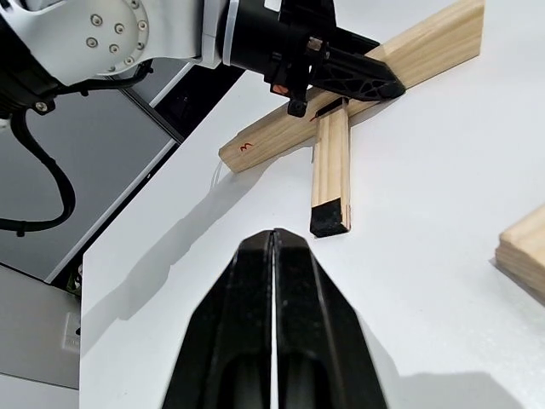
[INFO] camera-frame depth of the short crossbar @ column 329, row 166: 20.3 cm
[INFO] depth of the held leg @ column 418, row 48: 19.2 cm
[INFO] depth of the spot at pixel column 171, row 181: 46.3 cm
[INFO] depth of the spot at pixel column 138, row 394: 21.0 cm
